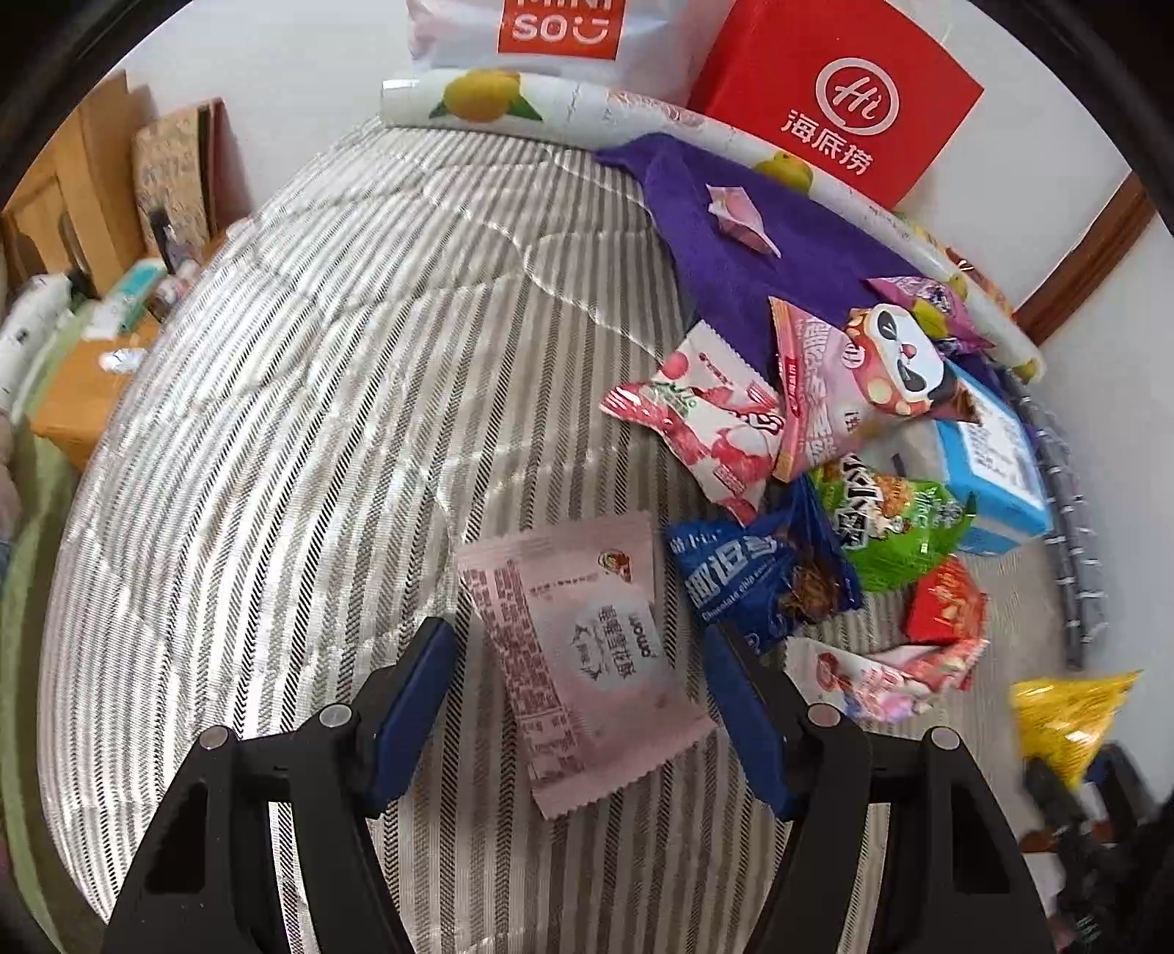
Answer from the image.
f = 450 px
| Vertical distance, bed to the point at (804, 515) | 2.2 centimeters |
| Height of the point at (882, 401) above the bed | 5.9 centimeters |
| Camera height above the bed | 13.0 centimeters |
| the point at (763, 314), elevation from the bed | 3.6 centimeters |
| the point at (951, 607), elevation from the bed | 2.3 centimeters |
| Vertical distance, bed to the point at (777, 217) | 1.5 centimeters |
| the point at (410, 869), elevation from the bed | 0.0 centimeters |
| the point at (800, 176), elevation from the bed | 5.5 centimeters |
